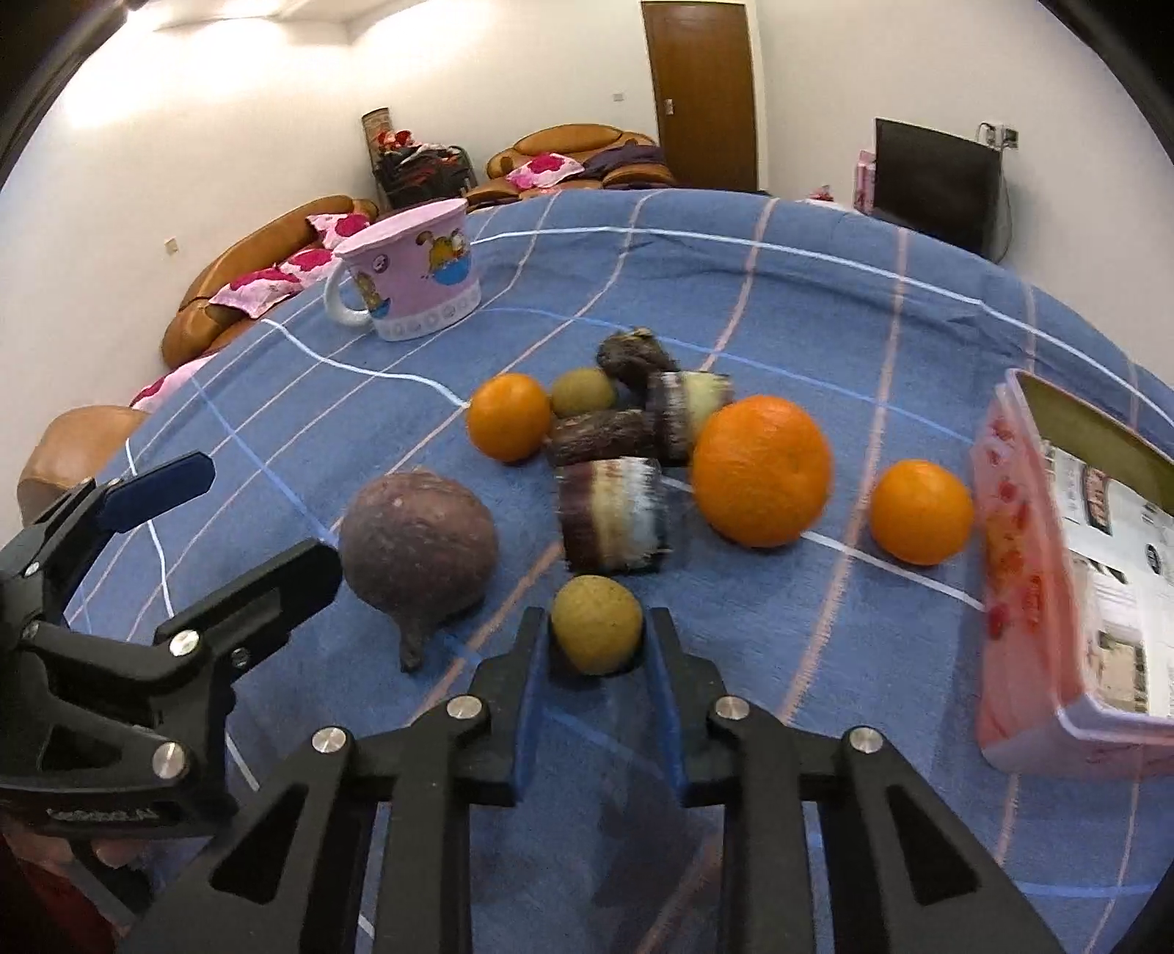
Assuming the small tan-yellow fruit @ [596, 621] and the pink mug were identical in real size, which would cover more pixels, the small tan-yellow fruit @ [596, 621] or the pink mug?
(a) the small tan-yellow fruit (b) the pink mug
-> a
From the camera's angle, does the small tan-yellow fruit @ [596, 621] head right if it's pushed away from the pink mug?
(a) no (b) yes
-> b
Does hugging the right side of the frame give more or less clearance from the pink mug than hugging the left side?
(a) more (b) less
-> a
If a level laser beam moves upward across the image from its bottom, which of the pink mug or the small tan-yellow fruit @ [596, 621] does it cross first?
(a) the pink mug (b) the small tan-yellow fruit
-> b
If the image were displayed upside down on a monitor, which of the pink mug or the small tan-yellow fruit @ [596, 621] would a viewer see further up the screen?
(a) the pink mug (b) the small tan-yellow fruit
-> b
